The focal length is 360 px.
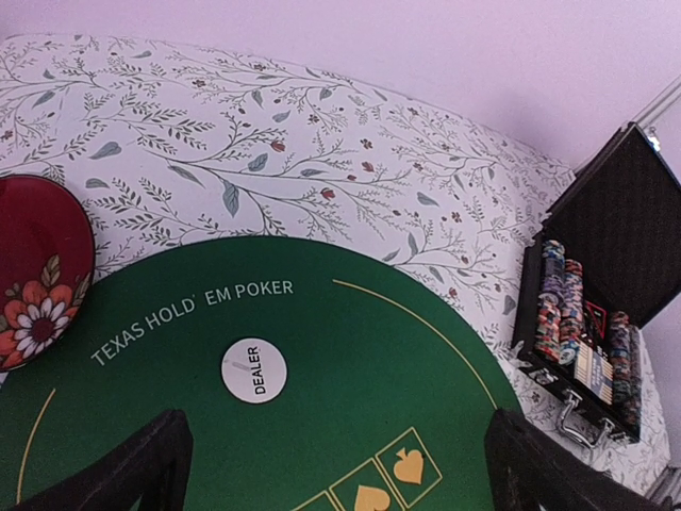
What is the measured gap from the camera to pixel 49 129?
25.9 centimetres

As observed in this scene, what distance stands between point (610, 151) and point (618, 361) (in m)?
0.292

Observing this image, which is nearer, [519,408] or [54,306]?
[54,306]

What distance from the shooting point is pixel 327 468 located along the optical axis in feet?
0.749

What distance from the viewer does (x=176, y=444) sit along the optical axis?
85 mm

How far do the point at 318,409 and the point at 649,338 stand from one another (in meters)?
0.725

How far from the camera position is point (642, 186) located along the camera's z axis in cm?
38.0

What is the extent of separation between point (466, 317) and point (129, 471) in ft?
1.135

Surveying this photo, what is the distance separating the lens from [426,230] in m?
0.392

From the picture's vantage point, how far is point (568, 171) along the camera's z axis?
0.710 m

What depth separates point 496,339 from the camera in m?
0.359

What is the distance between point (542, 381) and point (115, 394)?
15.45 inches

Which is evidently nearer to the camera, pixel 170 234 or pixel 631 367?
pixel 170 234

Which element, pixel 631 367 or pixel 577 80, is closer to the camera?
pixel 631 367

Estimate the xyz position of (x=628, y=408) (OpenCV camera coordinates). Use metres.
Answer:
(0.408, 0.220, 0.361)

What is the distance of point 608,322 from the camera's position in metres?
0.450

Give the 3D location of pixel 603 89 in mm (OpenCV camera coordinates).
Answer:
(522, -316, 530)
